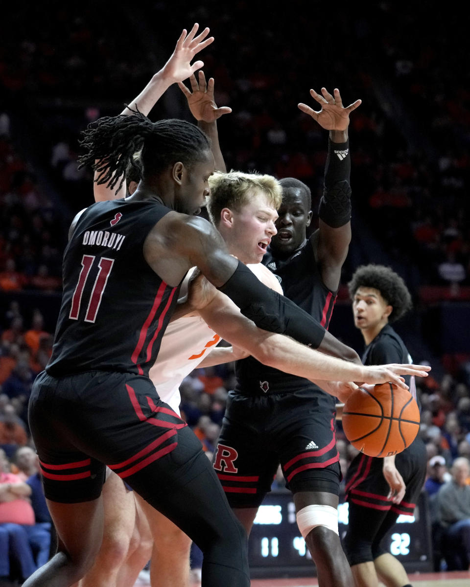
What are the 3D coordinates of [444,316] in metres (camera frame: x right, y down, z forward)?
(3.90, 0.43, 15.16)

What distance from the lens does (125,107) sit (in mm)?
3918

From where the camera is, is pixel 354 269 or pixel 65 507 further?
pixel 354 269

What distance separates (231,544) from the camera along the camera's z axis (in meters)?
2.84

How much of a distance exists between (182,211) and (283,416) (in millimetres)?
1396

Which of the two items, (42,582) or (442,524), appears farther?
(442,524)

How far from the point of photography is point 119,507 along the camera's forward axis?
4.01m

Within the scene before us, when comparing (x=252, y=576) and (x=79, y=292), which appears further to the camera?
(x=252, y=576)

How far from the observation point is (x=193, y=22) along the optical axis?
20578mm

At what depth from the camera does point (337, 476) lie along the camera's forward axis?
13.1 feet

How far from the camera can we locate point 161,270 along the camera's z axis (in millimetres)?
2947

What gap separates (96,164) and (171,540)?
5.48ft

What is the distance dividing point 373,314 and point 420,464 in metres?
1.04

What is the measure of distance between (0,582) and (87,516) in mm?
4696

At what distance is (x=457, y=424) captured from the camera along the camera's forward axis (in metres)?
12.3

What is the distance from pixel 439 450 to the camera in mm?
10914

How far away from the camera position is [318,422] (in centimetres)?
408

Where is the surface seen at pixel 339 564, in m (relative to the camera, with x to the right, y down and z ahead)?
(0.46, 1.21, 3.63)

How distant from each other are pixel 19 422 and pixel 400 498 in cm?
545

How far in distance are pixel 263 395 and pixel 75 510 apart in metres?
1.34

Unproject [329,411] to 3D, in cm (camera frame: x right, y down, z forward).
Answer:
(49, 61, 421)

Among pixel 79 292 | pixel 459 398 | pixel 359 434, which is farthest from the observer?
pixel 459 398

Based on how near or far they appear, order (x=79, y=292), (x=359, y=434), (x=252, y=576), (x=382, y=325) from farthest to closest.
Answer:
1. (x=252, y=576)
2. (x=382, y=325)
3. (x=359, y=434)
4. (x=79, y=292)
